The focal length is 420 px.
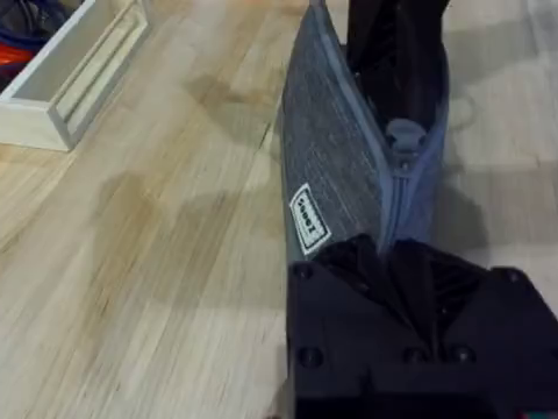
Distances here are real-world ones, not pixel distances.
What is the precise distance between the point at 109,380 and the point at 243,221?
12.5 cm

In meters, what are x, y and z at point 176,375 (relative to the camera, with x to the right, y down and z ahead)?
(-0.056, 0.091, 0.230)

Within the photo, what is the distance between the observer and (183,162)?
32.6cm

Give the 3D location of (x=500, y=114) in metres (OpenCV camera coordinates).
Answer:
(0.184, -0.079, 0.353)

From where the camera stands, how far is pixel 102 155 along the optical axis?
1.086ft

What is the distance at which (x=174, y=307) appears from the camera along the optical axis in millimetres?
254

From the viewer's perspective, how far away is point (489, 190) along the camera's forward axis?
0.31m

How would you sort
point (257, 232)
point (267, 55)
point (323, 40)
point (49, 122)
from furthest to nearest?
point (267, 55) → point (49, 122) → point (257, 232) → point (323, 40)

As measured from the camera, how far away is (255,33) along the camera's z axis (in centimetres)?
43.2

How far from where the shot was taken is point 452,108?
0.36m

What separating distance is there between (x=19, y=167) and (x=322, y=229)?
0.25 metres

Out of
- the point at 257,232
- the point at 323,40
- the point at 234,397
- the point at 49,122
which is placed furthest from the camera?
the point at 49,122

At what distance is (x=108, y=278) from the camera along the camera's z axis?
0.874 ft

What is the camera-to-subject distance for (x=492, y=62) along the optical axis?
39.8 centimetres

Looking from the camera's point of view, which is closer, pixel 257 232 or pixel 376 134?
pixel 376 134

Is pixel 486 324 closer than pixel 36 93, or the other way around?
pixel 486 324

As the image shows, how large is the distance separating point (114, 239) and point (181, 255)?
0.161 ft

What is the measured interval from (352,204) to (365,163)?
0.03 metres

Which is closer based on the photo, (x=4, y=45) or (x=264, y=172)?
(x=264, y=172)

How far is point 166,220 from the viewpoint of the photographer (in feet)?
0.96

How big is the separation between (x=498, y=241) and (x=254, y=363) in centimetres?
17.7

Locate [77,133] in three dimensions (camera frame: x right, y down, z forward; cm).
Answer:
(-16.1, -6.1, 33.9)

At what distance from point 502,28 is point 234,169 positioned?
1.058ft
